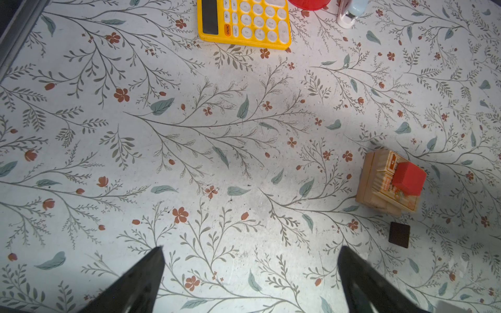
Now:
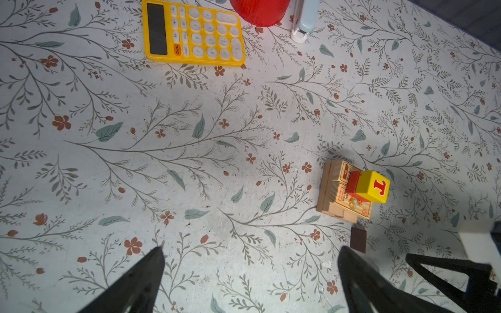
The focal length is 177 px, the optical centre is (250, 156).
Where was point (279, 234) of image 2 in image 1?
[316, 220]
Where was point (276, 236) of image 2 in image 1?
[313, 222]
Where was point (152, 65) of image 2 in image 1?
[202, 45]
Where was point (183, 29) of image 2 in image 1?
[234, 10]
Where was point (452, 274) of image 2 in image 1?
[498, 283]
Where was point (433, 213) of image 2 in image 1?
[481, 216]
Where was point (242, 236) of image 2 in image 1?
[280, 218]
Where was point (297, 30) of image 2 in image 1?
[346, 14]
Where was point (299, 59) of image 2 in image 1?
[344, 44]
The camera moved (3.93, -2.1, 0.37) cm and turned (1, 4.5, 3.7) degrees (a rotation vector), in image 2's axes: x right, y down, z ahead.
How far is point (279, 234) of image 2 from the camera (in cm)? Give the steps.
Match in image 1: (316, 220)
Lens distortion: small
Corrected for the turn = (316, 220) rotated by (-1, -4.5, -3.7) degrees = (305, 218)
Parallax in x = 305 - 279 = 26 px
Pixels from centre = 305 - 250 = 55 px
Depth = (focal length · move right - pixels from centre · move ahead) / parallax = (177 · 3.93 - 55 · 0.37) / 26 = (695.61 - 20.35) / 26 = 675.26 / 26 = 26.0 cm
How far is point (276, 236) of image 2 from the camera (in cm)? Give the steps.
Match in image 1: (313, 222)
Lens distortion: small
Corrected for the turn = (313, 222) rotated by (-1, -4.5, -3.7) degrees = (302, 220)
Parallax in x = 302 - 276 = 26 px
Pixels from centre = 302 - 250 = 52 px
Depth = (focal length · move right - pixels from centre · move ahead) / parallax = (177 · 3.93 - 52 · 0.37) / 26 = (695.61 - 19.24) / 26 = 676.37 / 26 = 26.0 cm
